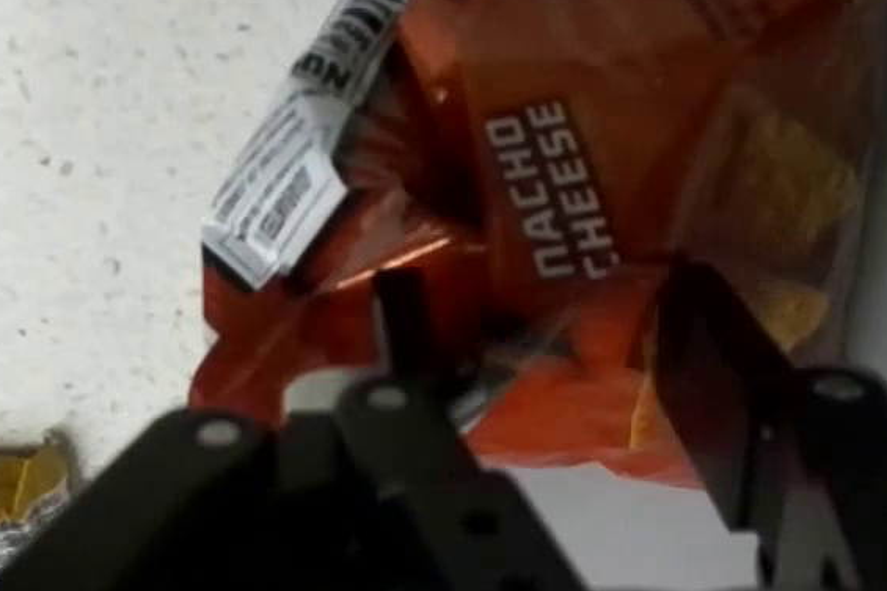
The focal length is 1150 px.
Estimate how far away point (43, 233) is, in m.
0.239
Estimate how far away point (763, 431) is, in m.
0.125
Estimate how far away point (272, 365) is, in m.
0.169
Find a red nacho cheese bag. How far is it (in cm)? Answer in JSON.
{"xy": [562, 121], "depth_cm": 15.6}
